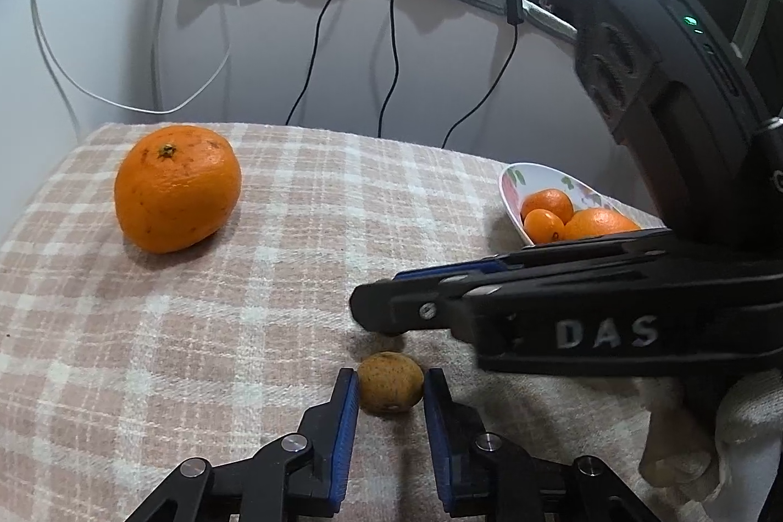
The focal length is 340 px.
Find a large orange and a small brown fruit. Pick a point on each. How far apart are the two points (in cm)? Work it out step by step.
Large orange: pixel (179, 180), depth ≈ 12.4 cm
Small brown fruit: pixel (390, 378), depth ≈ 12.1 cm
Gap across the image ≈ 12.5 cm
Depth gap = 12.4 - 12.1 = 0.3 cm
Straight-line distance = √(gap across the image² + depth gap²) = √(12.5² + 0.3²) = 12.5 cm
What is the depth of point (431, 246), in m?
0.207
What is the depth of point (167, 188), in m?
0.122
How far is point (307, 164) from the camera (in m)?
0.227
